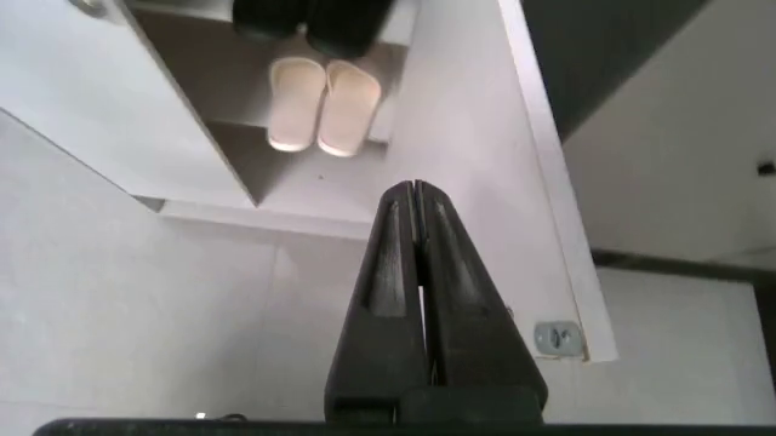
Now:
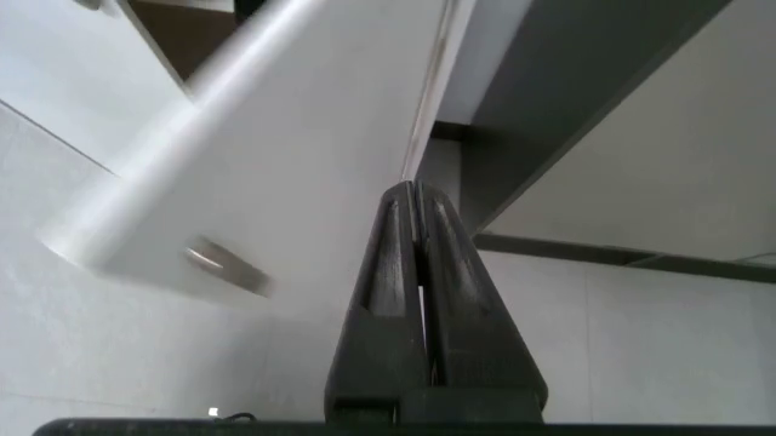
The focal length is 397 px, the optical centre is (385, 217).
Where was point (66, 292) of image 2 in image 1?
[53, 296]
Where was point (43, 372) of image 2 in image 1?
[28, 377]
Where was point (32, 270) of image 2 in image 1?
[18, 274]
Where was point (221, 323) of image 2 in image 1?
[211, 326]
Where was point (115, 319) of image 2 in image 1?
[104, 322]
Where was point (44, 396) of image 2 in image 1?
[29, 401]
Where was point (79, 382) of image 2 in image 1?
[66, 386]
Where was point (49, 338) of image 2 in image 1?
[35, 343]
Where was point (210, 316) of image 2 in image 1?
[200, 319]
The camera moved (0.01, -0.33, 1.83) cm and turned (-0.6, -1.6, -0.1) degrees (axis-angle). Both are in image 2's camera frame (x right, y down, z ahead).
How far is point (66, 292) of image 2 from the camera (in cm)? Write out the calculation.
Same point in image 1: (53, 296)
Lens distortion: small
Without the rotation = (53, 296) rotated by (0.6, 1.6, 0.1) degrees = (72, 289)
Parallax in x = 72 − 66 = 6 px, too small to triangulate
Depth ≈ 97.0 cm
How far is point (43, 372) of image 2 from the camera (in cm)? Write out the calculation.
Same point in image 1: (28, 377)
Lens distortion: small
Without the rotation = (28, 377) rotated by (0.6, 1.6, 0.1) degrees = (49, 368)
Parallax in x = 49 − 43 = 6 px, too small to triangulate
Depth ≈ 91.5 cm
